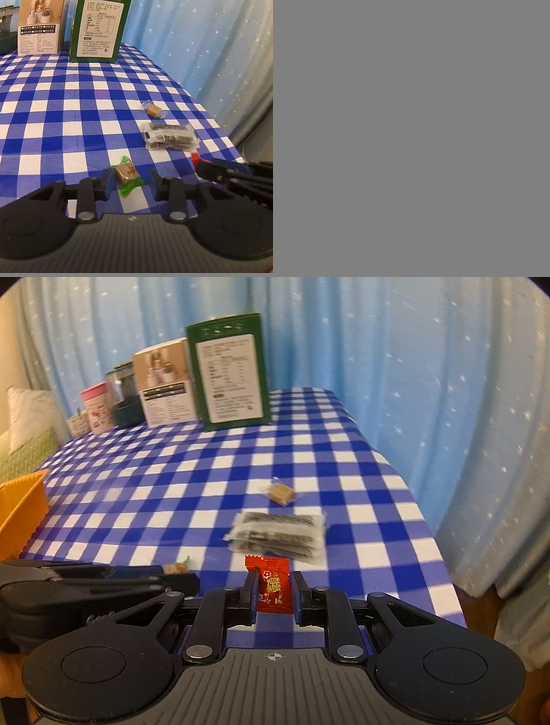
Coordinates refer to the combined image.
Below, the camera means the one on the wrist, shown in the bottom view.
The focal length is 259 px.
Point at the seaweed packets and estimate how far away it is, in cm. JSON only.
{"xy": [278, 535], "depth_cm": 22.0}
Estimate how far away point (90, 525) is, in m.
0.287
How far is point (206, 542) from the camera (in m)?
0.251
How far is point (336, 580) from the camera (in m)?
0.207
